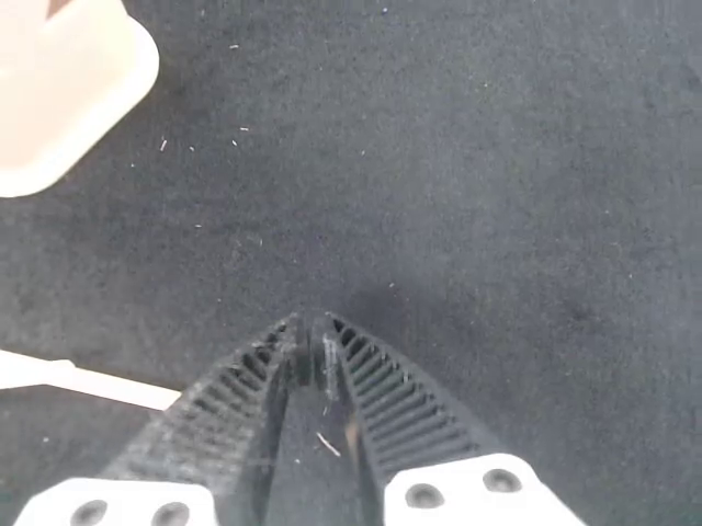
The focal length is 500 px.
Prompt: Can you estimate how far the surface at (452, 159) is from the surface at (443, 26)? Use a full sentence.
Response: The 3D distance between the surface at (443, 26) and the surface at (452, 159) comes to 50mm.

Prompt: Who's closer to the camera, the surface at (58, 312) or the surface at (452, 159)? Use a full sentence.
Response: Of the two, the surface at (58, 312) and the surface at (452, 159), the one nearest the camera is the surface at (58, 312).

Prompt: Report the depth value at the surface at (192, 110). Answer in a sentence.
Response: The camera's distance to the surface at (192, 110) comes out to 159mm.

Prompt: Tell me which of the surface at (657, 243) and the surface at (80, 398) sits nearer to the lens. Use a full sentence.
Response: Of the surface at (657, 243) and the surface at (80, 398), the lower depth value goes to the surface at (80, 398).

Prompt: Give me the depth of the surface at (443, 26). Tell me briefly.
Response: The camera is separated from the surface at (443, 26) by 177mm.

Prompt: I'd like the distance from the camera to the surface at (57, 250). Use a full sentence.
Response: From the viewpoint of this photo, the surface at (57, 250) is 147mm away.

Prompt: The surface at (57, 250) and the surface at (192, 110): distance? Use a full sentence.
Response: The distance separating the surface at (57, 250) and the surface at (192, 110) is roughly 59mm.

